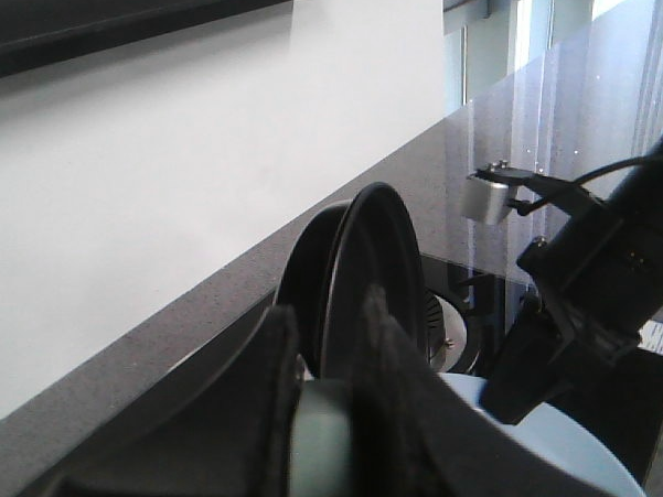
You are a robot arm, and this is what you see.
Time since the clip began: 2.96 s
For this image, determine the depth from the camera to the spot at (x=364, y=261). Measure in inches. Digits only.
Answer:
11.7
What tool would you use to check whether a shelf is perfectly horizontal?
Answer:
A spirit level
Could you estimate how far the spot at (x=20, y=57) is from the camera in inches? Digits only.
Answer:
16.0
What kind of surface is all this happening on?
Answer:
A dark speckled countertop
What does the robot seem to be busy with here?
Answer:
It seems to be handling round, dark kitchenware at a counter.
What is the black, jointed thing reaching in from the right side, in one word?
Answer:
Hand
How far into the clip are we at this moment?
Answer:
2.96 seconds
